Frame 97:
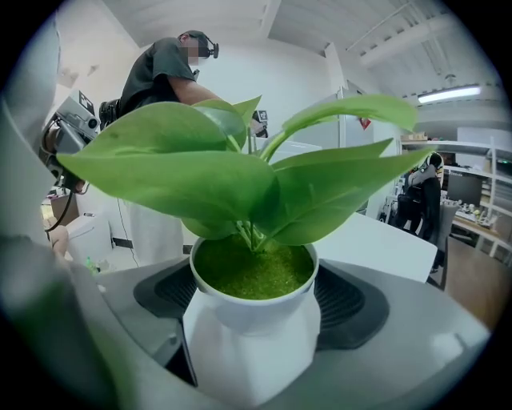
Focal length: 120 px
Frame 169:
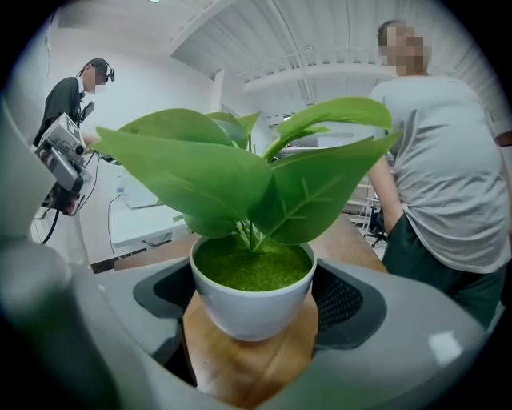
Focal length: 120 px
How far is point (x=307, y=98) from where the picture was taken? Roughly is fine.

~2034 mm

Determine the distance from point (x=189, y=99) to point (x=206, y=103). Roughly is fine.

~315 mm

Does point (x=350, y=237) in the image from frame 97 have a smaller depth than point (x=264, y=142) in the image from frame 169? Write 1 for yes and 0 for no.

1

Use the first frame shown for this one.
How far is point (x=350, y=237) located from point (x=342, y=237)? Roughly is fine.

~27 mm

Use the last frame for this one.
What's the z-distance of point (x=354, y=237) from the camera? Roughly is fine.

~389 mm

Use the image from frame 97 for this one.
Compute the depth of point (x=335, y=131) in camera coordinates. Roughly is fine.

~614 mm

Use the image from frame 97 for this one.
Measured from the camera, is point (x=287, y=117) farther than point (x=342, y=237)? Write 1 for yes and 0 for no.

1

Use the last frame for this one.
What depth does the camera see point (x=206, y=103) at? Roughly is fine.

~1551 mm

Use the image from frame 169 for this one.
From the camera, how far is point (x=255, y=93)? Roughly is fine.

~2107 mm

